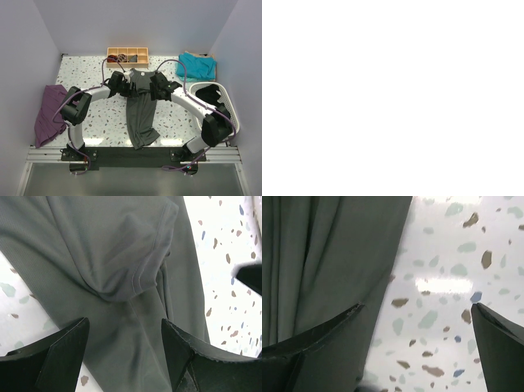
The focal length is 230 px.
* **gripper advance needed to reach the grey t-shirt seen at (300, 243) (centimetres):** 8.5
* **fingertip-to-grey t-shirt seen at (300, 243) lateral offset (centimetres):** left: 11.3
